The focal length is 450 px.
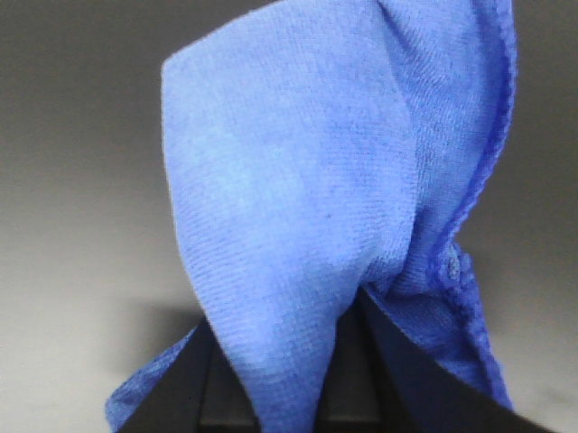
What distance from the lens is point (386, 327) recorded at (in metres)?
0.09

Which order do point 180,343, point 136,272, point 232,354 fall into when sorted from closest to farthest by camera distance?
point 232,354 → point 180,343 → point 136,272

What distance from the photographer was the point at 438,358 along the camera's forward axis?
0.443 feet

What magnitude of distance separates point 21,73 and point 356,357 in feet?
0.51

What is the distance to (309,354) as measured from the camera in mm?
84

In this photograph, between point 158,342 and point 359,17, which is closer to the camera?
point 359,17

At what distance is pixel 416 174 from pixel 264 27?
53 millimetres

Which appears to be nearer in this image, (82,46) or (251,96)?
(251,96)

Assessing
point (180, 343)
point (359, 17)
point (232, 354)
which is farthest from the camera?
point (180, 343)

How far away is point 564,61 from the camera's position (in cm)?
17.0

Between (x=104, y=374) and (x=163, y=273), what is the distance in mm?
38

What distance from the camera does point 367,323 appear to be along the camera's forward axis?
91mm

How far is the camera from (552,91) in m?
0.17

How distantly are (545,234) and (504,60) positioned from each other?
0.07 metres

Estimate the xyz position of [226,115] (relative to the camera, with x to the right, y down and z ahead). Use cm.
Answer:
(-1.3, -1.9, 9.5)

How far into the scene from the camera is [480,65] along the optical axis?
123 millimetres

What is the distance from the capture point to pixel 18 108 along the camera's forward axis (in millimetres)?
160

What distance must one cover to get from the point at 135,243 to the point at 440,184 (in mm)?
100

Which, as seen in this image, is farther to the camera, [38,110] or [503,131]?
[38,110]

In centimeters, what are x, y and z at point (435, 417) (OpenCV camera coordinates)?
(2.1, 3.0, 6.2)

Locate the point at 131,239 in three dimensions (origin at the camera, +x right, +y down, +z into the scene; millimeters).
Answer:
(-52, 13, 152)

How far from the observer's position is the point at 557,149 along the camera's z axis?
0.17 metres

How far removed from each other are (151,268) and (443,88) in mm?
107
